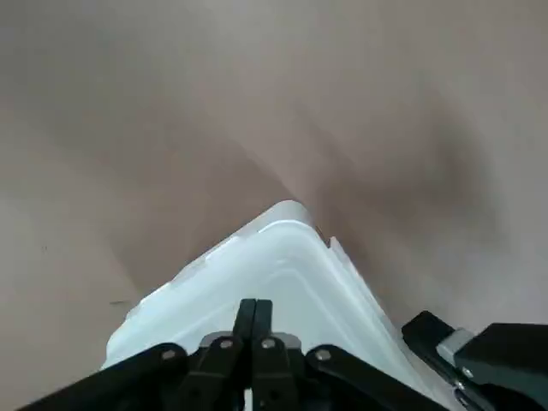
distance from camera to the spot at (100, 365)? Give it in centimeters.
Roughly 33.2 centimeters from the viewpoint.
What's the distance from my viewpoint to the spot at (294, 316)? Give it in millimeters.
Somewhere near 166 millimeters.
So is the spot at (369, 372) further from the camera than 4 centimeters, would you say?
Yep
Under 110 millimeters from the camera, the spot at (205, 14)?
Nope
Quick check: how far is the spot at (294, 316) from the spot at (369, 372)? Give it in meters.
Around 0.075 meters.
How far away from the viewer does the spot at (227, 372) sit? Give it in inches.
3.8 inches, roughly.
